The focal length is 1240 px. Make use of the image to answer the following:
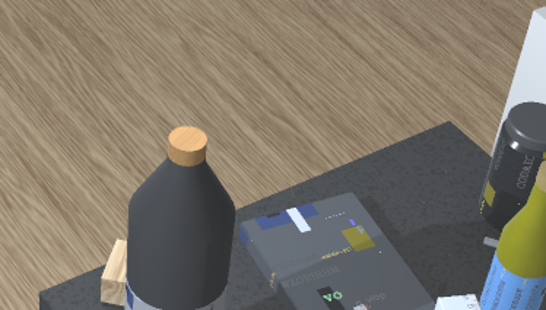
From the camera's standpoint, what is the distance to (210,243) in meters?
1.018

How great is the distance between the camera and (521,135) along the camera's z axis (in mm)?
1314

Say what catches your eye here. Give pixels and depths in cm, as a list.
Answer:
- block (116,275): 124.6 cm

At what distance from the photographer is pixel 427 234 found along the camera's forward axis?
1386mm

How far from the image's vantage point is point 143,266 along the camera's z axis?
3.409 ft

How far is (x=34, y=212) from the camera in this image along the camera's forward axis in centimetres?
260.9

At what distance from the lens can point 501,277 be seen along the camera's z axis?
1.205m

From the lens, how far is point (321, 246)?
4.347 ft
